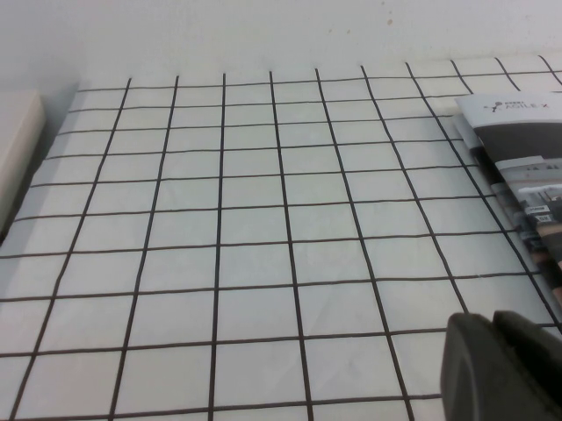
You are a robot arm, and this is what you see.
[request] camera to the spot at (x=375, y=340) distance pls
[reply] around 318 mm
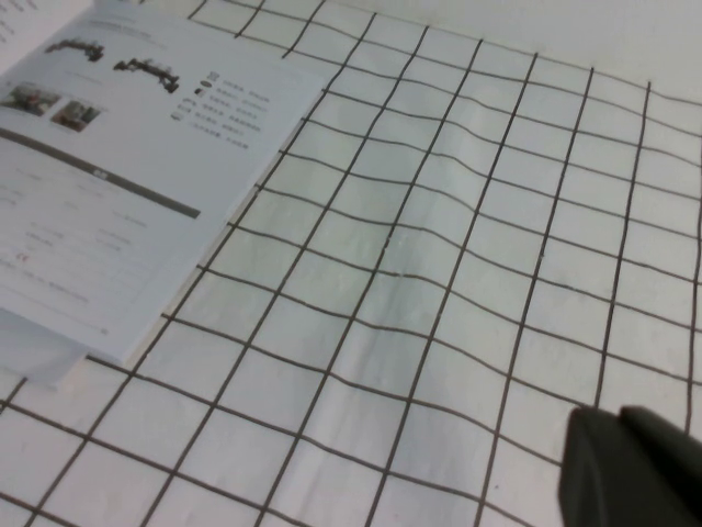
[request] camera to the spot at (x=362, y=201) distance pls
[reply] around 442 mm
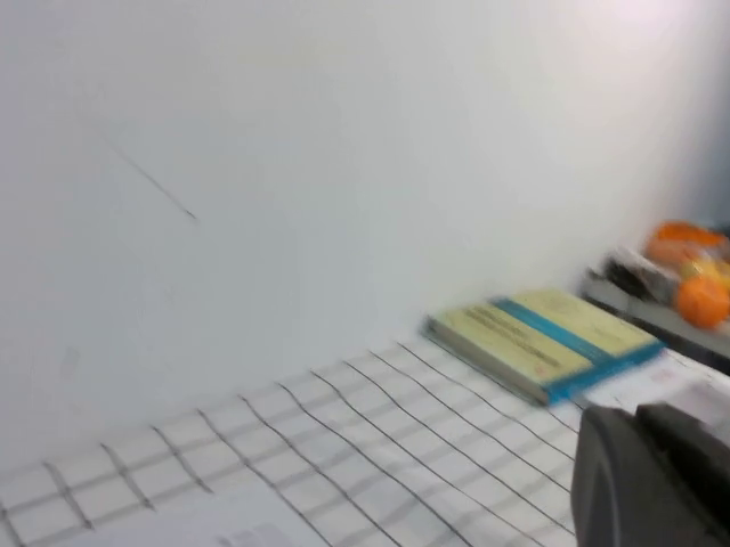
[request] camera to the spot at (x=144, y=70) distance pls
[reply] around 512 mm
